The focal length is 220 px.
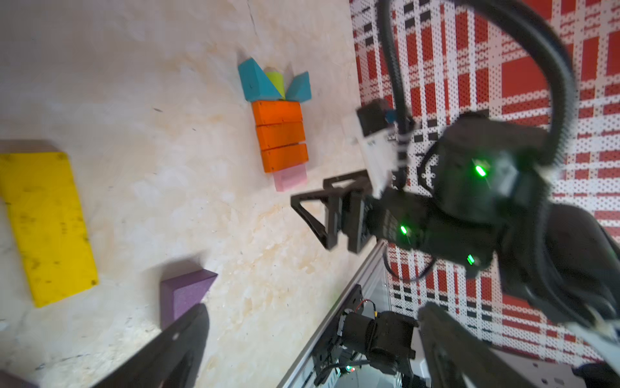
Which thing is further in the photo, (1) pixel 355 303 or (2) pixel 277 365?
(1) pixel 355 303

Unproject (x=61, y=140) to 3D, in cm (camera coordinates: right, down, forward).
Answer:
(-17.5, -3.3, 15.1)

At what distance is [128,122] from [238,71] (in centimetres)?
13.7

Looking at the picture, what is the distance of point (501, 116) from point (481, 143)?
432mm

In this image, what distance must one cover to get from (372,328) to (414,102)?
490 mm

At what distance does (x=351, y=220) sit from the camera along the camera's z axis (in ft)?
0.75

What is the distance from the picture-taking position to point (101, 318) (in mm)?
166

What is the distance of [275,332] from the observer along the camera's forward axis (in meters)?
0.31

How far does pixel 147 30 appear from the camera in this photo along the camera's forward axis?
19.3 centimetres

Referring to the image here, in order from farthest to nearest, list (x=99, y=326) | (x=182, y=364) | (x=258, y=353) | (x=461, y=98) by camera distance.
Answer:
(x=461, y=98) → (x=258, y=353) → (x=99, y=326) → (x=182, y=364)

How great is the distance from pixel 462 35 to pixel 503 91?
14.3 centimetres

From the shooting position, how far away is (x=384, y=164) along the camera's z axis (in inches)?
9.09

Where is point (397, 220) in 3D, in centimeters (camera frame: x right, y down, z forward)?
(8.7, 2.7, 22.3)

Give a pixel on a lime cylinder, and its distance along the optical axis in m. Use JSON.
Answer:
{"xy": [277, 80], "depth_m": 0.302}

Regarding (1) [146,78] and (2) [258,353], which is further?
(2) [258,353]

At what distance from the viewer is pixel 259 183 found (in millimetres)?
293

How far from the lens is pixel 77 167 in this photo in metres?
0.16

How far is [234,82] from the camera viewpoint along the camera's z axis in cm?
26.4
